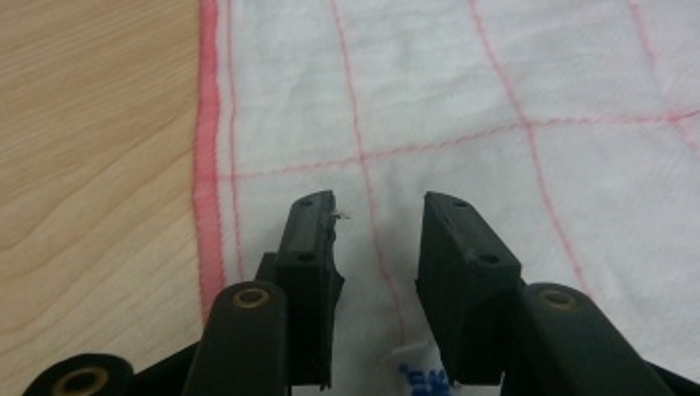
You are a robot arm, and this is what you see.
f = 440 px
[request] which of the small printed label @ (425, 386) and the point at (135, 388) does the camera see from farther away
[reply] The small printed label @ (425, 386).
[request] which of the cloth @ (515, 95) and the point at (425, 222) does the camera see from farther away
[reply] The cloth @ (515, 95).
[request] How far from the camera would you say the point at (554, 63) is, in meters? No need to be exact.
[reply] 0.14 m.
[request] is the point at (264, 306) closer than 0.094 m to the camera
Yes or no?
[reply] Yes.
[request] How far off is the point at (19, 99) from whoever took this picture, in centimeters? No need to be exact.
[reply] 15 cm.
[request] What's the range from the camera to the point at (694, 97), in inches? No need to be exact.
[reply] 5 in.
